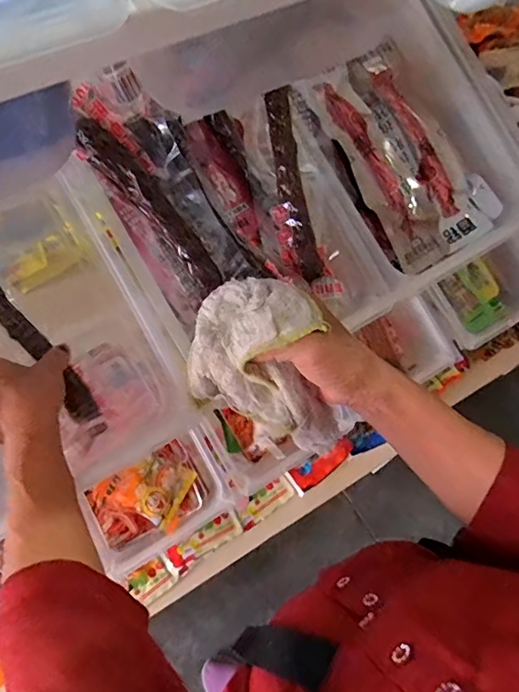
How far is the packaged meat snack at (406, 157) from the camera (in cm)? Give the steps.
Opposite edges: (353, 59), (460, 249)
True size ≈ 23.3 cm
Apparent size = √((460 − 353)² + (249 − 59)²) = 218 px
Focal length ≈ 480 px
Depth = focal length × true size ÷ apparent size = 480 × 23.3 ÷ 218 = 51.3 cm
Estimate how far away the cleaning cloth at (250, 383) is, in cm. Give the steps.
Opposite edges: (269, 278), (269, 442)
True size ≈ 13.4 cm
Apparent size = 442 − 278 = 164 px
Depth = focal length × true size ÷ apparent size = 480 × 13.4 ÷ 164 = 39.2 cm
